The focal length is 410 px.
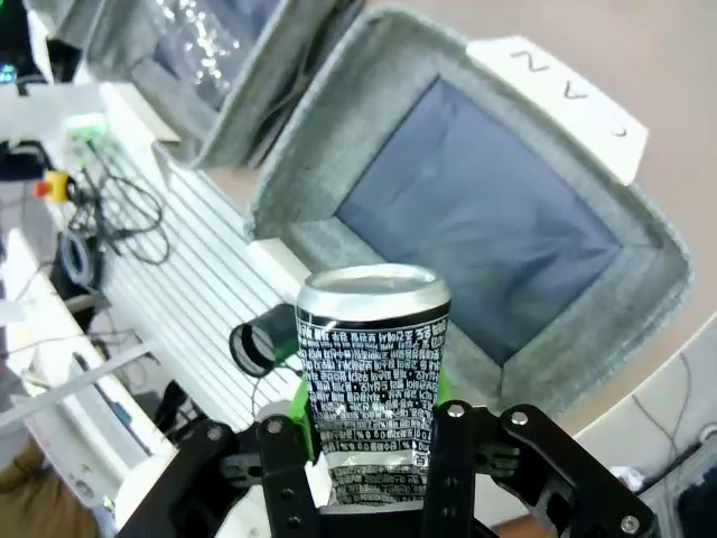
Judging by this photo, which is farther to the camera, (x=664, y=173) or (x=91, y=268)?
(x=91, y=268)

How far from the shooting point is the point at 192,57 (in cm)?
39.4

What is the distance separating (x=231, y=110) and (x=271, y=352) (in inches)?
13.29

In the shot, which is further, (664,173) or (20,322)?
(20,322)

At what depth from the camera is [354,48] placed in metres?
0.253

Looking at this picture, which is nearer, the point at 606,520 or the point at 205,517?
the point at 606,520

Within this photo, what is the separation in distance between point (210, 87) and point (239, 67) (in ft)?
0.144

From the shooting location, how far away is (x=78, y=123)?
0.630 m

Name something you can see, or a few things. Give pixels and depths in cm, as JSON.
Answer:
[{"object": "black can", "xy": [373, 358], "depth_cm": 11.3}, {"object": "basket", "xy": [314, 124], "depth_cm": 30.0}]

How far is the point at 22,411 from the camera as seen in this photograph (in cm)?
51.5

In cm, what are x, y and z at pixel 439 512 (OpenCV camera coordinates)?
(1.7, 4.9, 7.4)

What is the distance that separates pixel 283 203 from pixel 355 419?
265 millimetres

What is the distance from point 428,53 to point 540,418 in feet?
0.953

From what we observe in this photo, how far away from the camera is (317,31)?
0.306m

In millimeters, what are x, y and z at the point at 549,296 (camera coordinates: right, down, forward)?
(163, 17, 324)

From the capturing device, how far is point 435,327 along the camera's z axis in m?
0.112

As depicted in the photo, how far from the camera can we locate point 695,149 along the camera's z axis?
249mm

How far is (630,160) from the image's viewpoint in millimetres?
199
